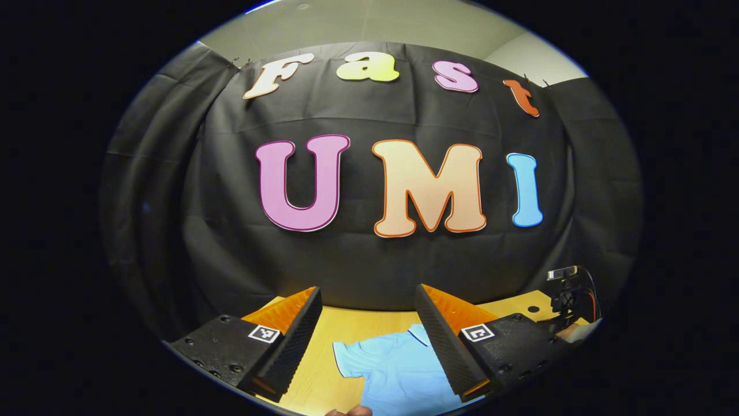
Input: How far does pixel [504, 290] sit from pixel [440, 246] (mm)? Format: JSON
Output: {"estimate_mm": 349}
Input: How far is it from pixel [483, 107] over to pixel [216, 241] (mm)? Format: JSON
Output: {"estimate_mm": 1171}
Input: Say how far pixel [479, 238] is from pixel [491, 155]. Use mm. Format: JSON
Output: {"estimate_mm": 309}
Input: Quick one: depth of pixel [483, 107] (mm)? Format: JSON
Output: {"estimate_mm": 496}
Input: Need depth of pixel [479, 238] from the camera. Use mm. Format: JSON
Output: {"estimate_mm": 473}
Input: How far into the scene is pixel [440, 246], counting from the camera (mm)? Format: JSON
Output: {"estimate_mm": 486}
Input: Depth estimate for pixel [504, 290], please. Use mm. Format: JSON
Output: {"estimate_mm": 465}
